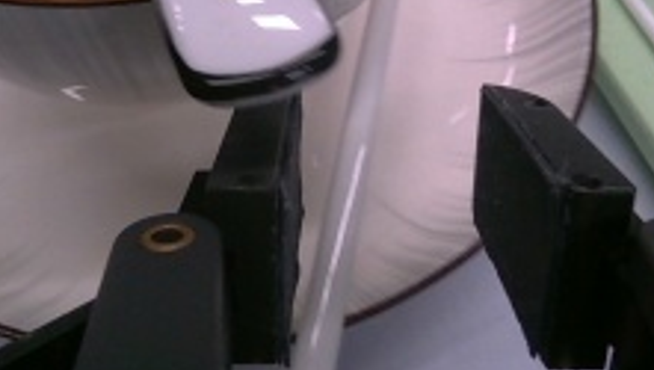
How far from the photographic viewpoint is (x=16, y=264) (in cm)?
13.2

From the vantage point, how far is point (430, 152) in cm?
15.1

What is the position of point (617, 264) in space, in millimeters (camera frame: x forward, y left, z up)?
(72, -32, -9)

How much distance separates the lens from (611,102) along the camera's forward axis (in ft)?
0.53

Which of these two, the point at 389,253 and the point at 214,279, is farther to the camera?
the point at 389,253

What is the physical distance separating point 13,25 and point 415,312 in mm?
99

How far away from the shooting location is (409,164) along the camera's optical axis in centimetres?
15.0

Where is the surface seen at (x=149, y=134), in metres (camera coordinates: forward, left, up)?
(0.154, 0.043, 0.012)

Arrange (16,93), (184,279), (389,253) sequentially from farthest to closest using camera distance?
(16,93) > (389,253) > (184,279)

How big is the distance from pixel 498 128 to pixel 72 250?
0.10m

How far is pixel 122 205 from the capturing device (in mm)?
146

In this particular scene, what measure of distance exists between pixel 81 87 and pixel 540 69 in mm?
99

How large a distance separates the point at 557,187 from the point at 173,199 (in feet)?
0.32

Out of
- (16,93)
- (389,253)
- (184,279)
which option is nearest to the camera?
(184,279)

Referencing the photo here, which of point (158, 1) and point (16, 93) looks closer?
point (158, 1)

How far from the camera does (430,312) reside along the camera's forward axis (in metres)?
0.15

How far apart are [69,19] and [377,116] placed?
0.09m

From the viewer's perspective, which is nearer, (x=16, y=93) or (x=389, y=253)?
(x=389, y=253)

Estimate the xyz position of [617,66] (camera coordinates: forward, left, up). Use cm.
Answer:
(17.1, -7.8, 3.2)

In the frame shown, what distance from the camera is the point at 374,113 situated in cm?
15.7

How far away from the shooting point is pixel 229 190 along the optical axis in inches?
2.89

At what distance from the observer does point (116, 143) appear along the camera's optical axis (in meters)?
0.15

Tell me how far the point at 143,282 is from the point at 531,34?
0.12 m
